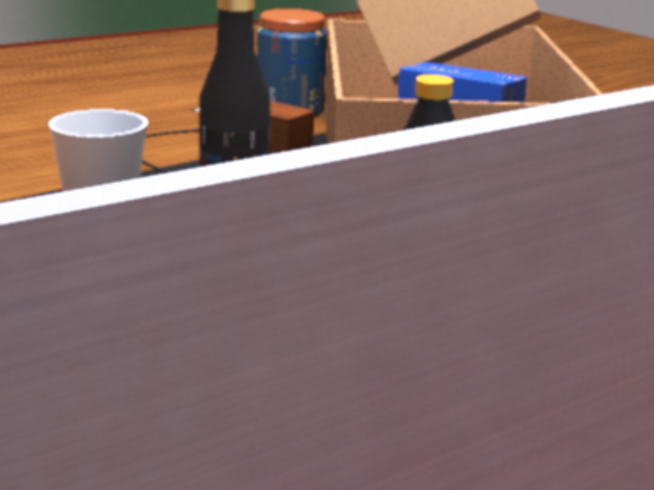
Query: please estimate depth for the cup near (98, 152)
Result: 1.05 m
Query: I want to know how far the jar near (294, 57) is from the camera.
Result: 1.39 m
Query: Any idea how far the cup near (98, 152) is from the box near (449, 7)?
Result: 0.43 m
